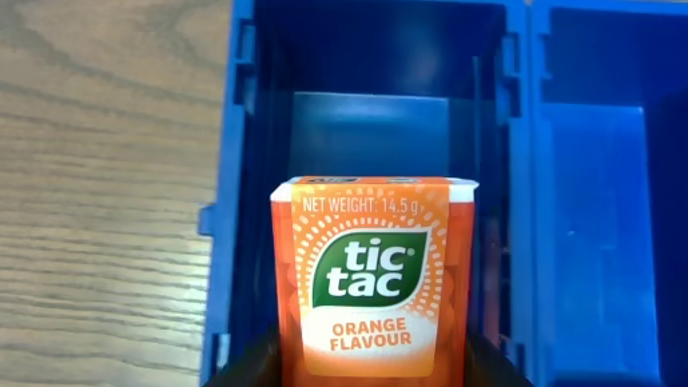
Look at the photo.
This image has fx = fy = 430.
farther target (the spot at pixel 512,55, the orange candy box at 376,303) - The spot at pixel 512,55
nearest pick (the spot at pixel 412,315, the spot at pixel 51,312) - The spot at pixel 412,315
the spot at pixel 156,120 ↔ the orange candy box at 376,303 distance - 18.3 cm
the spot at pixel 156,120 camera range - 22.1 cm
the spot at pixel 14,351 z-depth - 20.4 cm
